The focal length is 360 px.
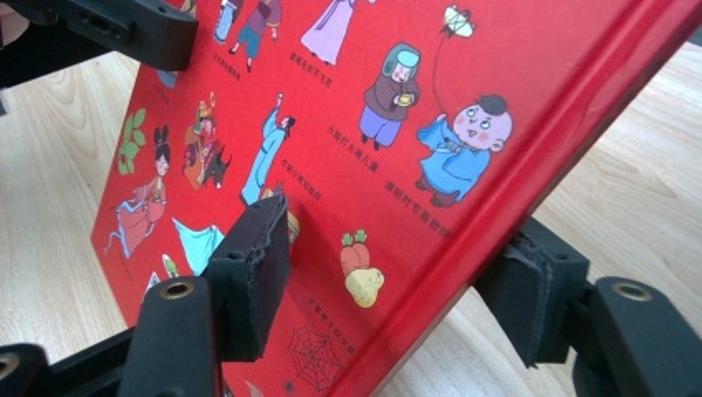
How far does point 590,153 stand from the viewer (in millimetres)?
249

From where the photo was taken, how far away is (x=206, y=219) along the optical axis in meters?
0.12

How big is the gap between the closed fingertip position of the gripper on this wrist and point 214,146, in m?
0.06

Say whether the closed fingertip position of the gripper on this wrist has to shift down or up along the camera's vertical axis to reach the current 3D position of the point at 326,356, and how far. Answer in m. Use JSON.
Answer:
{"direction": "down", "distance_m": 0.032}

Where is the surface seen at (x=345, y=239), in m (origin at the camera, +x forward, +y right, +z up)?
(0.083, -0.001, -0.009)

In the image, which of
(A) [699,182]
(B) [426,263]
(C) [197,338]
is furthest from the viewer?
(A) [699,182]

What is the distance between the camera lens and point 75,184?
0.25m

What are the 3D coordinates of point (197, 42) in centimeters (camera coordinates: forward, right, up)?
(13.9, -5.9, 6.1)

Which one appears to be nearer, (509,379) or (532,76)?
(532,76)

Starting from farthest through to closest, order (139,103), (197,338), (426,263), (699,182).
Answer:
(699,182)
(139,103)
(426,263)
(197,338)

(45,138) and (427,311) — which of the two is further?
(45,138)

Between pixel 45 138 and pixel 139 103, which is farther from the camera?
pixel 45 138

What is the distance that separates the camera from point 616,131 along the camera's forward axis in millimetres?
261

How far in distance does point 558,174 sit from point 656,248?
20.4cm

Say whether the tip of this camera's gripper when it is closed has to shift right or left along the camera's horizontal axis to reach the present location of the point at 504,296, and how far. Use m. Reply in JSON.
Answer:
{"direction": "right", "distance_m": 0.023}

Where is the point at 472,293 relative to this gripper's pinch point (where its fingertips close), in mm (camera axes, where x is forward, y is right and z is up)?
(80, 57, -45)

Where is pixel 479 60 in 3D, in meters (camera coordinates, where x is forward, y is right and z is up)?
(0.066, 0.024, 0.025)

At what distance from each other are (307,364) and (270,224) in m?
0.04

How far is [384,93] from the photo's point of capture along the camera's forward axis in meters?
0.08

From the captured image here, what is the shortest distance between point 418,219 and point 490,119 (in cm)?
2.3

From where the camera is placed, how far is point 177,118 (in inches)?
5.65

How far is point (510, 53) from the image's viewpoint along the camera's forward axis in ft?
0.20

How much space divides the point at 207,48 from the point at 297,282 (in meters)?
0.10

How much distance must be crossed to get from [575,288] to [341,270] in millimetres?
47

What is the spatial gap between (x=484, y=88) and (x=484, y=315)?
0.497 ft

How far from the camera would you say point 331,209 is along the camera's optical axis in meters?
0.09

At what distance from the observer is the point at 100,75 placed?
327mm
